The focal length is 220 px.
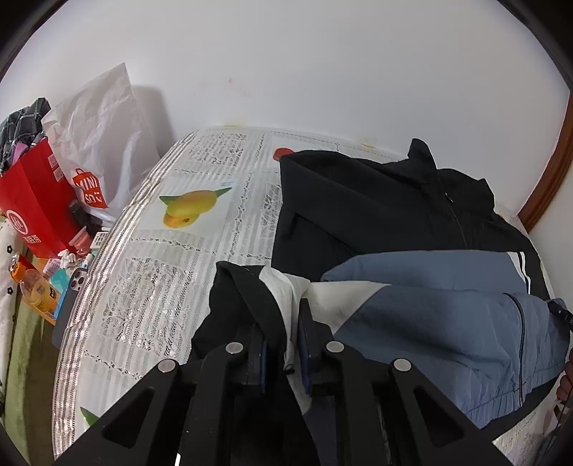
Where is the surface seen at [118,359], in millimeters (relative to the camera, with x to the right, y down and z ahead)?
(-125, 84, 117)

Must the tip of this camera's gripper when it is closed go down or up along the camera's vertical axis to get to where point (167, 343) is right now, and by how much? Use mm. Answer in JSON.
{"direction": "down", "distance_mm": 34}

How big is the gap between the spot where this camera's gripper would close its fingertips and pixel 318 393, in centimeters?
6.8

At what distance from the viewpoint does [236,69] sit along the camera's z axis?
0.873 feet

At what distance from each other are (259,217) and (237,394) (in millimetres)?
173

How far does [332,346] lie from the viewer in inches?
3.07

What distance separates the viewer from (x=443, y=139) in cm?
30.7

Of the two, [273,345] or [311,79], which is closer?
[273,345]

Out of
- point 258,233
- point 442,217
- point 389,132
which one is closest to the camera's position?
point 258,233

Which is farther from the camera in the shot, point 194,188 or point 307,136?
point 307,136

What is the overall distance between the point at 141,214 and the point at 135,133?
214 mm

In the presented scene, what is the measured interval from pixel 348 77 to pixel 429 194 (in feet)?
0.735

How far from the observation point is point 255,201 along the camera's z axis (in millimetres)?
231

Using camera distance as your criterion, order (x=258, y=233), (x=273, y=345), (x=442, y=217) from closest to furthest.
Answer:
(x=273, y=345), (x=258, y=233), (x=442, y=217)

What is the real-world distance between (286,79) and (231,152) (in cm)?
15.6

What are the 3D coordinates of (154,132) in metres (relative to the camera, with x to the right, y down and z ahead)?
(-0.263, -0.239, 0.351)

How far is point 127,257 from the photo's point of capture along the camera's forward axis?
17.1 cm

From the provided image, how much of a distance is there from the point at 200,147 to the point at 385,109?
316 millimetres

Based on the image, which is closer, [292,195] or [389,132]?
[292,195]

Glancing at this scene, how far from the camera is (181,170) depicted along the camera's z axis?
10.09 inches

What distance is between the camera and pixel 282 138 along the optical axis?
33.0 cm

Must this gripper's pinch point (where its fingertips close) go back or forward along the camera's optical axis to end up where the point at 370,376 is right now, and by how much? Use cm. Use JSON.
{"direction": "back", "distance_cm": 6.5}

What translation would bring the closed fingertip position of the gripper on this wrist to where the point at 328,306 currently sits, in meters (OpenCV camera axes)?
(0.029, 0.002, 0.003)

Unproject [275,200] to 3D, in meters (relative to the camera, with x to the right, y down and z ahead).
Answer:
(-0.008, -0.052, 0.235)

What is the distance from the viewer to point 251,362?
0.073m

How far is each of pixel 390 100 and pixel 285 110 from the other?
185mm

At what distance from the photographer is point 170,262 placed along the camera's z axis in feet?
0.571
